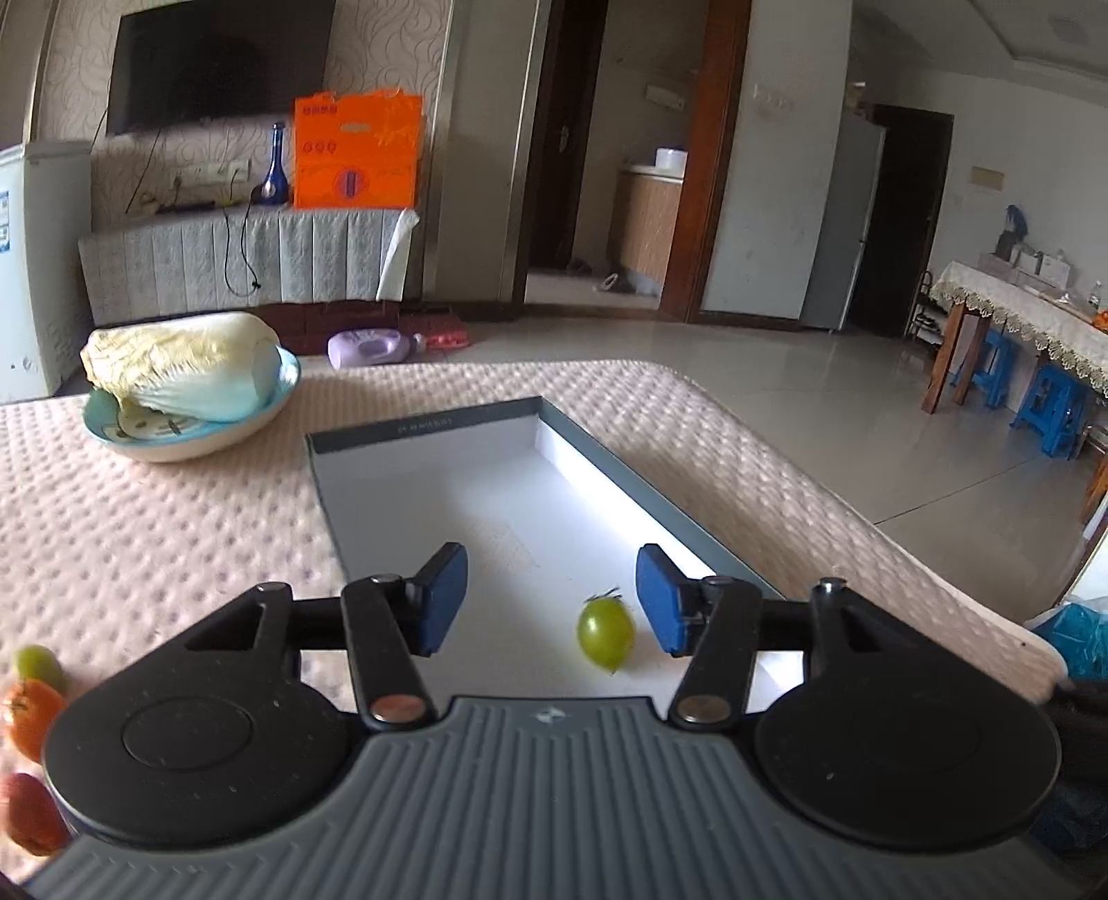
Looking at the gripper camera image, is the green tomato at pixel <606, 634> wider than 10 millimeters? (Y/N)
Y

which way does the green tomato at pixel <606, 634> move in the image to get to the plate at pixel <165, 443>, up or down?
up

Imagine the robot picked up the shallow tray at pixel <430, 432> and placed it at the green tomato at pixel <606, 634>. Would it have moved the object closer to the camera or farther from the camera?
closer

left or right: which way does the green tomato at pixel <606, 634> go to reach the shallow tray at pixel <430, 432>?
left

